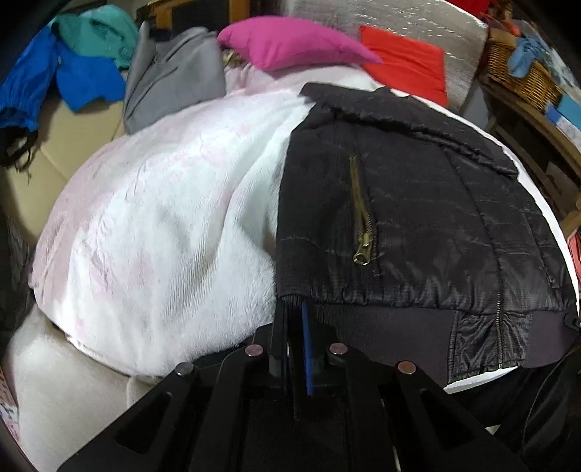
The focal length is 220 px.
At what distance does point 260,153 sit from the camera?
0.253 meters

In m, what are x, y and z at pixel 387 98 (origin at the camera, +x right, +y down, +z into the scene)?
(0.187, -0.287, 0.327)

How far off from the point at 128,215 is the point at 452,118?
0.608m

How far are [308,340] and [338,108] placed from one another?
1.129ft

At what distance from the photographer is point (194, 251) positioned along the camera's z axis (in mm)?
176

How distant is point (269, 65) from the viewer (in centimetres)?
35.7

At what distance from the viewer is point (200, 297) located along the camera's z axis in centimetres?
16.3

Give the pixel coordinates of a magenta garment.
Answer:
(291, 44)

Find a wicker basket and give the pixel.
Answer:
[535, 88]

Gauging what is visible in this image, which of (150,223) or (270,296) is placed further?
(150,223)

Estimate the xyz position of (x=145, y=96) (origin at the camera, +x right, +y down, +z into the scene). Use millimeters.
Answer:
(-327, -347, 340)

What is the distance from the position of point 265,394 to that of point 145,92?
0.586 meters

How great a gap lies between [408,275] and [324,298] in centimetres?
6.7

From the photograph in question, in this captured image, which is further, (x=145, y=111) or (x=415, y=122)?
(x=145, y=111)

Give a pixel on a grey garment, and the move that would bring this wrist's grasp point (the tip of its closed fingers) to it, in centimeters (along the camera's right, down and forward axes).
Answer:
[174,76], offset (-27.6, -44.7, 23.4)

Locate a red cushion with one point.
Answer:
(407, 62)

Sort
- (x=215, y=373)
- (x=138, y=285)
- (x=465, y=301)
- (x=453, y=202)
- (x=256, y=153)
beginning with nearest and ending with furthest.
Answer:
(x=215, y=373), (x=465, y=301), (x=138, y=285), (x=453, y=202), (x=256, y=153)

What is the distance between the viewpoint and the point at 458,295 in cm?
13.2

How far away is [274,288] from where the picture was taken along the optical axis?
154 millimetres

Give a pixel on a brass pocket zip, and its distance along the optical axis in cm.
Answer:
(361, 214), 18.3 cm

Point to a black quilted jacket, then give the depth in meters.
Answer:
(410, 203), 0.194 meters

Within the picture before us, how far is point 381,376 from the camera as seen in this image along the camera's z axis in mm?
65

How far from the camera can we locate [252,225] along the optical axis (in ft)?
0.614
